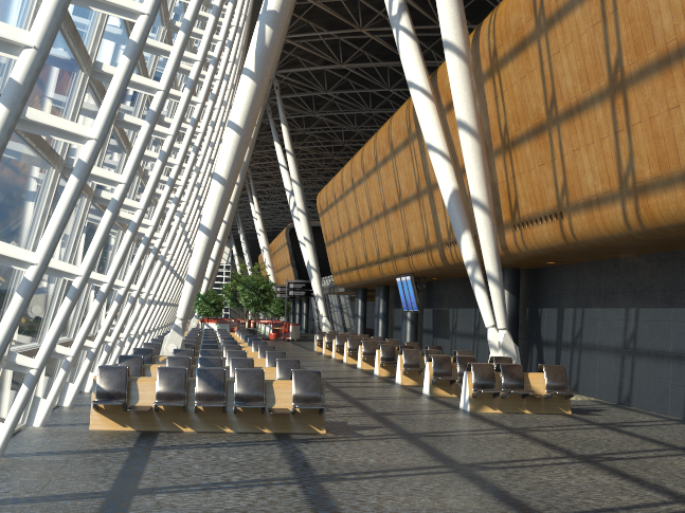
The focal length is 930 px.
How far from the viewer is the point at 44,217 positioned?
10.2m

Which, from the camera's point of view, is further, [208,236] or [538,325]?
[538,325]

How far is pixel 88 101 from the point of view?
1113 centimetres

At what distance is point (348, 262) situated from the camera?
143ft

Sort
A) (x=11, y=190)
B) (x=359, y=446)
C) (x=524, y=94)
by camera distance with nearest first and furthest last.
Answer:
(x=11, y=190) → (x=359, y=446) → (x=524, y=94)

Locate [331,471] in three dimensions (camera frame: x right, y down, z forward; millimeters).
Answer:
(-113, 2304, 9882)

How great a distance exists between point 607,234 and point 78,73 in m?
9.70

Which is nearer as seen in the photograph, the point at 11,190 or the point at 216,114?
the point at 11,190

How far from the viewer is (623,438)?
13565mm

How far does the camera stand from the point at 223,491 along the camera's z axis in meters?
8.57

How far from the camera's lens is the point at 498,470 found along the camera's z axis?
10.3 m

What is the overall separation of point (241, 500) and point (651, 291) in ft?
40.0

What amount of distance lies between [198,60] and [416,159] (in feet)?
48.8

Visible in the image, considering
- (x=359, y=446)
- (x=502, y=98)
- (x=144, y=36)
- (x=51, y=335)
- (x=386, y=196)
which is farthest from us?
(x=386, y=196)

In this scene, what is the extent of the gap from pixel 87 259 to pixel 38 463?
226cm

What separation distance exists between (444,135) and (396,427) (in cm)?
1115

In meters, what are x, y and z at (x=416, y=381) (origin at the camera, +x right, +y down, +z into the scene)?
(1.80, 3.04, 22.62)

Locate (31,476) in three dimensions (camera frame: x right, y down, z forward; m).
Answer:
(-3.05, 2.16, 8.97)

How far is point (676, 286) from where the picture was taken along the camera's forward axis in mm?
17197

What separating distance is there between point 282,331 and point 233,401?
4340 centimetres

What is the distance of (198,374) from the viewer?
1293cm

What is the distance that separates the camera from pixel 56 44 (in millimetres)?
8815

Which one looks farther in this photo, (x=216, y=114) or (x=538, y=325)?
(x=538, y=325)
